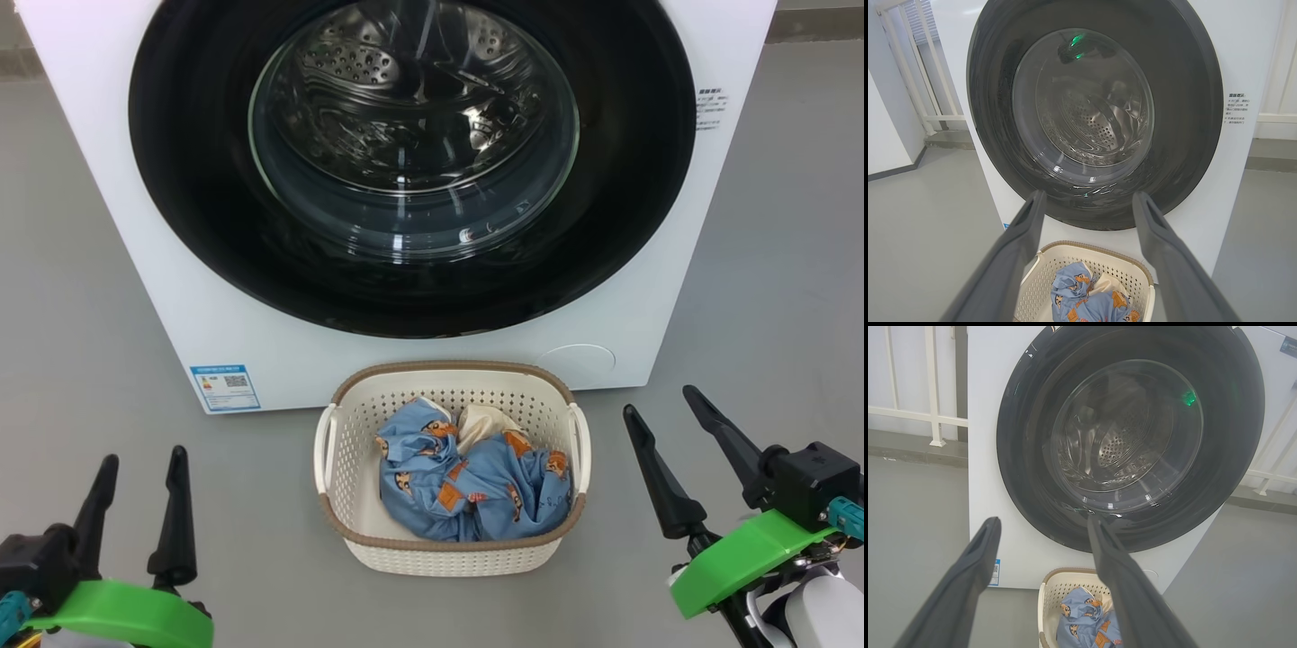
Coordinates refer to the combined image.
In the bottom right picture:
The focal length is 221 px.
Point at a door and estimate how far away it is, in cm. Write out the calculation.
Position in the image: (1033, 482)
Endpoints: (997, 439), (1259, 439)
Span in the image = 1259 - 997 = 262 px
Actual span ≈ 45.8 cm
Distance = focal length · actual span / span in the image = 221 · 45.8 / 262 = 38.6 cm
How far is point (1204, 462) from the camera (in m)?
0.42
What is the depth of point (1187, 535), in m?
0.55
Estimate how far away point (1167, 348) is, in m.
0.33
